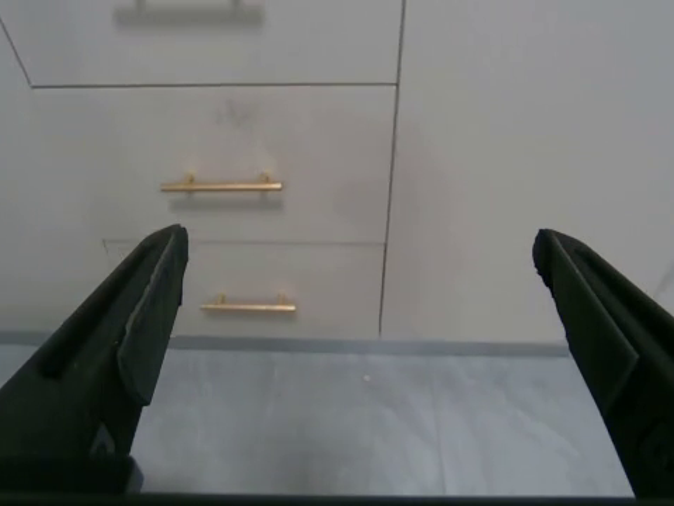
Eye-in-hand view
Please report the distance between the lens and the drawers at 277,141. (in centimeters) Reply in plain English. The distance between the lens and the drawers at 277,141 is 48.6 centimeters.
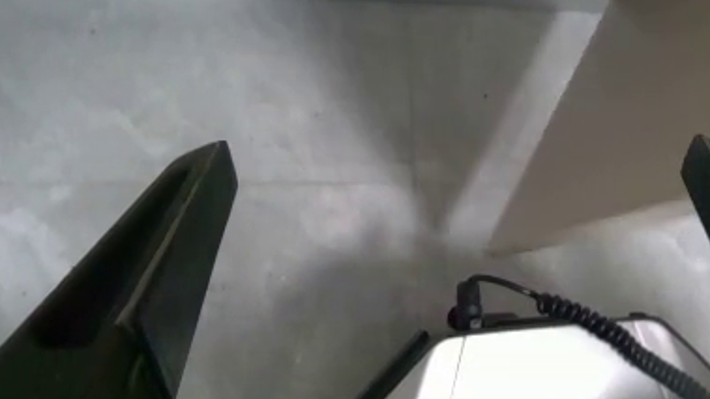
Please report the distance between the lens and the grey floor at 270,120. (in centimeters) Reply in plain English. The distance between the lens and the grey floor at 270,120 is 74.1 centimeters.
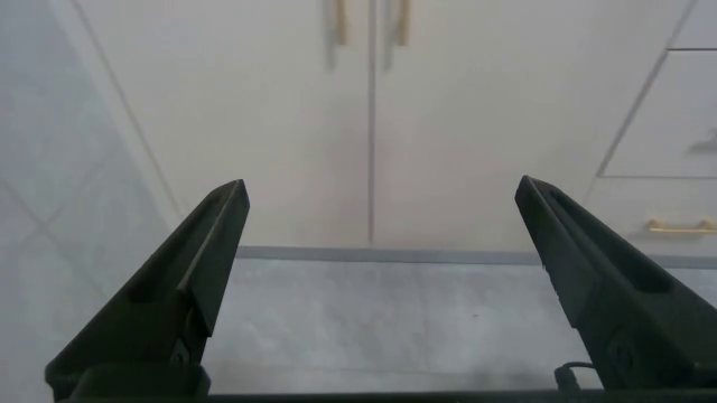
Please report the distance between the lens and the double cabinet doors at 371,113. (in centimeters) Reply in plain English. The distance between the lens and the double cabinet doors at 371,113 is 51.7 centimeters.
